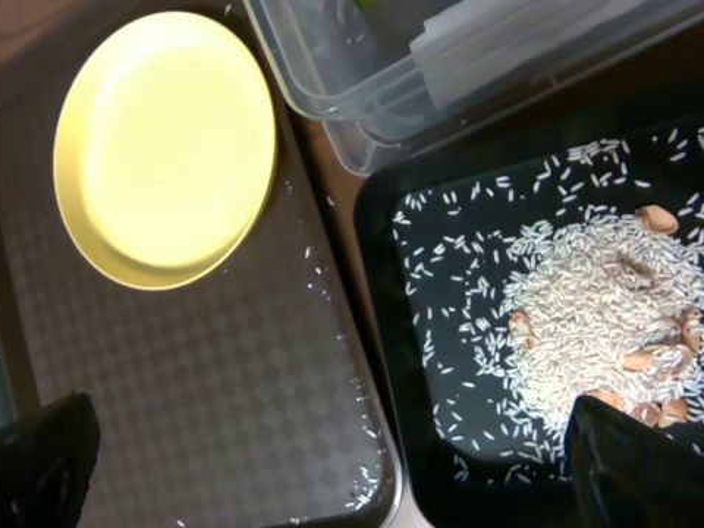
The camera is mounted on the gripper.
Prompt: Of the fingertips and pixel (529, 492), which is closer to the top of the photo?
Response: the fingertips

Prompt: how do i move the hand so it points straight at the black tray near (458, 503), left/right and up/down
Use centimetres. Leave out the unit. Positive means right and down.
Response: 7.0, 15.2

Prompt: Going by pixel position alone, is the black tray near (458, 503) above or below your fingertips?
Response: below

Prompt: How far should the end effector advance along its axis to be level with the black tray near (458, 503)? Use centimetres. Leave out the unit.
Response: 10.6

